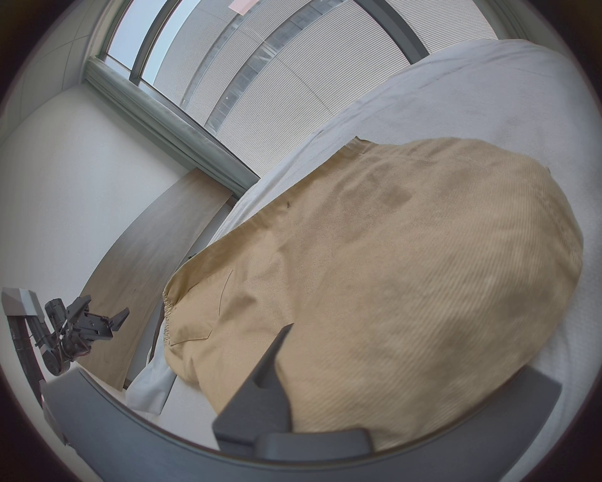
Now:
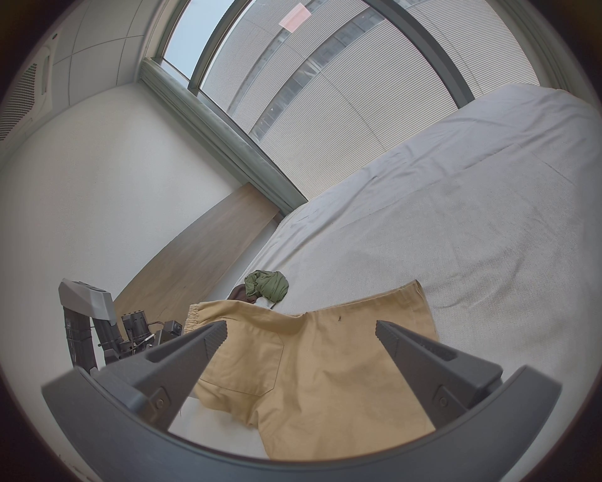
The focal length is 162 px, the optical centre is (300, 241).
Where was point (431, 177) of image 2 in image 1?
[381, 107]
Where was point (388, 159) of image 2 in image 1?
[338, 116]
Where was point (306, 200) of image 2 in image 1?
[259, 178]
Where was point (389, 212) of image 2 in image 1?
[332, 149]
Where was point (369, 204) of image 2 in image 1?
[312, 153]
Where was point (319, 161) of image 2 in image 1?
[268, 134]
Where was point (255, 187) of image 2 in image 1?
[204, 172]
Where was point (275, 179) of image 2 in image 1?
[222, 159]
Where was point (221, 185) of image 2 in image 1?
[167, 174]
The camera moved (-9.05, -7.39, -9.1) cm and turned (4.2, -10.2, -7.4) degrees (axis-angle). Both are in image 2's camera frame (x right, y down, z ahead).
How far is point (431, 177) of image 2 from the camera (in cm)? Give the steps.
Same point in image 1: (381, 107)
Lens distortion: too large to triangulate
Depth by eye ≈ 33.4 cm
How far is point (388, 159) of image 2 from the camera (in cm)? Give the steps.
Same point in image 1: (338, 116)
Lens distortion: too large to triangulate
Depth by eye ≈ 67.3 cm
